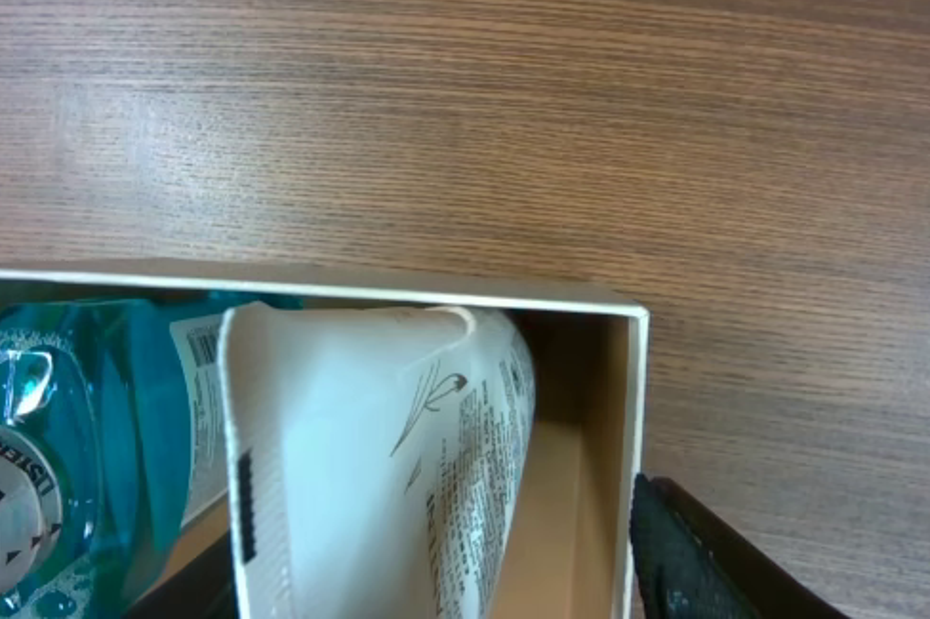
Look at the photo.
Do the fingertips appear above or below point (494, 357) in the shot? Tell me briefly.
The fingertips appear below point (494, 357) in the shot.
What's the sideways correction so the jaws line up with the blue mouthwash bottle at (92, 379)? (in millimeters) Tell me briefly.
Best guess: 86 millimeters left.
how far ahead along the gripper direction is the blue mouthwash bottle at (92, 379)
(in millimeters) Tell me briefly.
37 millimeters or so.
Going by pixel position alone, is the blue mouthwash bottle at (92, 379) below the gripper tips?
No.
